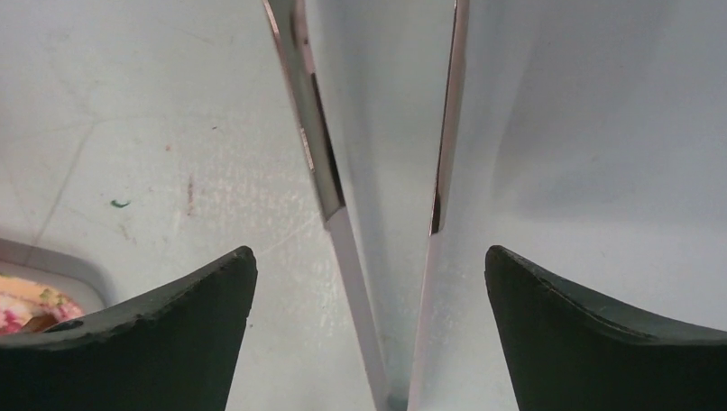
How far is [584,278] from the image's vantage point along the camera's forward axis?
6.57 inches

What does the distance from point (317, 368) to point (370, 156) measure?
139mm

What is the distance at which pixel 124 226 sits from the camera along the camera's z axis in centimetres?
21.7

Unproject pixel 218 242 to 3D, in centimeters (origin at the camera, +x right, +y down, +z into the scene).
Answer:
(-7.6, 2.0, 20.6)

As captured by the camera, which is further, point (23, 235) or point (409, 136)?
point (23, 235)

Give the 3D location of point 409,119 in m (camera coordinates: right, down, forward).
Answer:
(0.018, -0.034, 0.155)

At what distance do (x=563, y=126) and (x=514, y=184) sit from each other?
0.092 ft

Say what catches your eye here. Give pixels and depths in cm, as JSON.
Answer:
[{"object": "floral tray", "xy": [21, 301], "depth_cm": 26.4}]

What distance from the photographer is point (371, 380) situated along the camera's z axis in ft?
0.740

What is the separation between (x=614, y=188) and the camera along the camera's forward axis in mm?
147

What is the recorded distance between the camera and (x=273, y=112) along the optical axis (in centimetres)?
16.6

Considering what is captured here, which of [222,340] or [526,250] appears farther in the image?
[526,250]

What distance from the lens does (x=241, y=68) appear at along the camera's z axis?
6.35 inches

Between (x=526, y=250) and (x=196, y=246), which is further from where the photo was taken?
(x=196, y=246)

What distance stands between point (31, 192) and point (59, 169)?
0.031m

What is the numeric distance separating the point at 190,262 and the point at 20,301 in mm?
147

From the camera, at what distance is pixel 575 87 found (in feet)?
0.445

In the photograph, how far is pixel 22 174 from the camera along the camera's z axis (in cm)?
21.7
